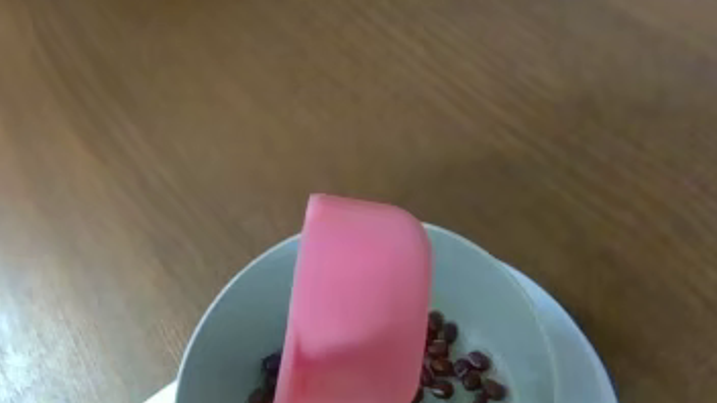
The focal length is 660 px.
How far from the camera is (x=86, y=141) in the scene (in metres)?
0.430

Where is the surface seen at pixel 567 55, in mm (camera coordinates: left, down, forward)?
(-108, -76, 362)

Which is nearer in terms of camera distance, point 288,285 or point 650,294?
point 288,285

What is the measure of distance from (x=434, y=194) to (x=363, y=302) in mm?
232

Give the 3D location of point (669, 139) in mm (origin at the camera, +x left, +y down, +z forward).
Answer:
(-141, -28, 319)

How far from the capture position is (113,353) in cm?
33.1

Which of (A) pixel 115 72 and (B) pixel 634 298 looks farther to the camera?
(A) pixel 115 72

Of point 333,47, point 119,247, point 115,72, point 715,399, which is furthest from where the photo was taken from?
point 115,72

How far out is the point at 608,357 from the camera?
0.271 metres

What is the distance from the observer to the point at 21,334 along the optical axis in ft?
1.161

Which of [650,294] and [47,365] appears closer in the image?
[650,294]

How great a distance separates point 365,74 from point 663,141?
161 millimetres

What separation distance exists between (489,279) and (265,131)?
210 mm

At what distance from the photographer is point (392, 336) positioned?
0.106 m

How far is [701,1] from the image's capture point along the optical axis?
0.359 m

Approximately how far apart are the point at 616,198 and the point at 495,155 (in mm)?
59

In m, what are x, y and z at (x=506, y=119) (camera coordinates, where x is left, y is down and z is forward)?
(-0.074, -0.042, 0.349)

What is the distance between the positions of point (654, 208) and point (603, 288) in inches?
1.74

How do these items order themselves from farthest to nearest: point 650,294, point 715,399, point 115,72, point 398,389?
point 115,72 > point 650,294 > point 715,399 > point 398,389

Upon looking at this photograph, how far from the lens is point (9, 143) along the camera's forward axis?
0.453 meters

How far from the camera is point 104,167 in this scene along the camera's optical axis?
1.347ft

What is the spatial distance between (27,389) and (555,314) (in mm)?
269

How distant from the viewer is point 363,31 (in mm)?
414
